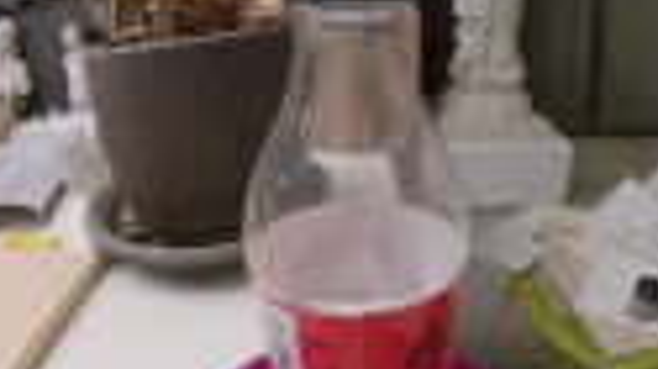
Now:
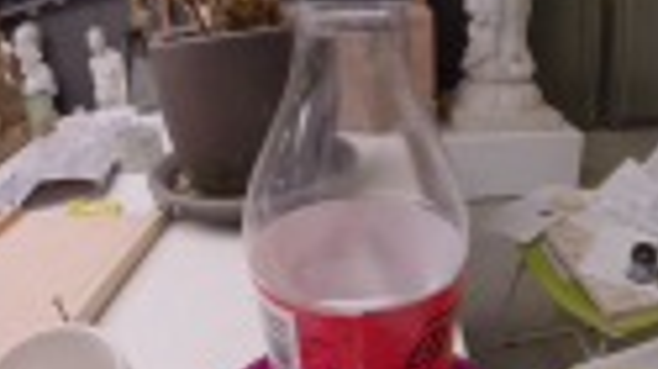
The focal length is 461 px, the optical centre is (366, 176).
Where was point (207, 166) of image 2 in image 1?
[149, 201]
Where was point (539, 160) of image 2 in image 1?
[527, 172]
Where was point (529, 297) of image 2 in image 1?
[516, 323]
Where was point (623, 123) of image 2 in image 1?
[612, 132]
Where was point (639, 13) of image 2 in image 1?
[632, 20]
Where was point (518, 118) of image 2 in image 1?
[506, 127]
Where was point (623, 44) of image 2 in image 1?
[615, 52]
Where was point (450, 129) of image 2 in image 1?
[434, 137]
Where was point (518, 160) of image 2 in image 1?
[505, 171]
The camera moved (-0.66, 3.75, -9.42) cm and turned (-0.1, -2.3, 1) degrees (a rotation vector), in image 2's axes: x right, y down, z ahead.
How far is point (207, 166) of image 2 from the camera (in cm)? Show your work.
Match in image 1: (149, 201)
Lens distortion: too large to triangulate
Estimated depth: about 48.7 cm
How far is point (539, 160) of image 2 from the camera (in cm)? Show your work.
Match in image 1: (527, 172)
Lens distortion: too large to triangulate
Estimated depth: about 204.0 cm
